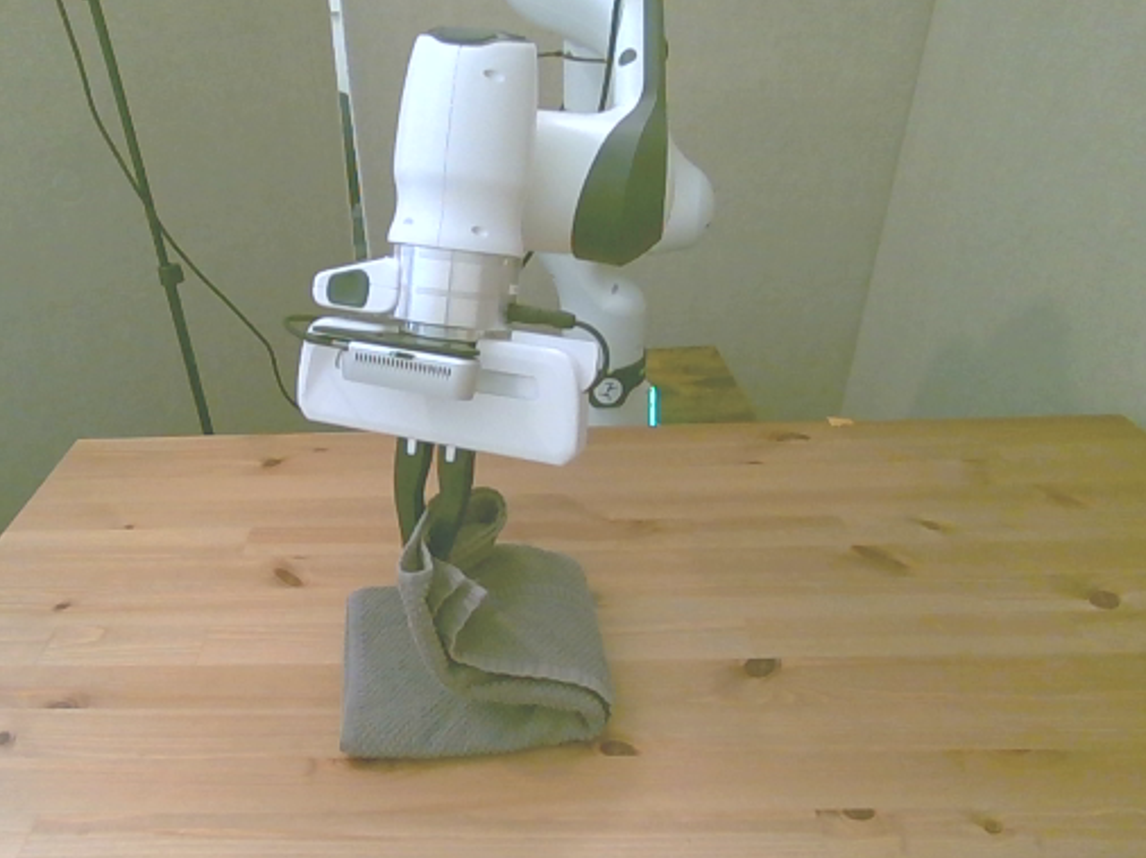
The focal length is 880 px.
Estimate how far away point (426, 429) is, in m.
0.59
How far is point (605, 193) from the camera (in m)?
0.57
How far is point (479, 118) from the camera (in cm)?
50.8
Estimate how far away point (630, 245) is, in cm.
59.8
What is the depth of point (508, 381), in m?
0.56
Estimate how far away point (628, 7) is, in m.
0.64
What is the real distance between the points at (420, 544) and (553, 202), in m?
0.25
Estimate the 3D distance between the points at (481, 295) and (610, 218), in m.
0.11
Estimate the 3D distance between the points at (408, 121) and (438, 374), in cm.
15.4
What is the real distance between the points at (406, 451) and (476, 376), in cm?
7.5
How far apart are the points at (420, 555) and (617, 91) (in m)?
0.35
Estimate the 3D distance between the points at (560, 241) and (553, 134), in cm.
6.8
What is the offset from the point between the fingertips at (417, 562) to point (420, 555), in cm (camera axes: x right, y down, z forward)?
0.2, -0.6, -1.5
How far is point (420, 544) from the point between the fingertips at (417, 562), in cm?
2.2
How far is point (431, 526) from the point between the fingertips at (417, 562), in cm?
3.7
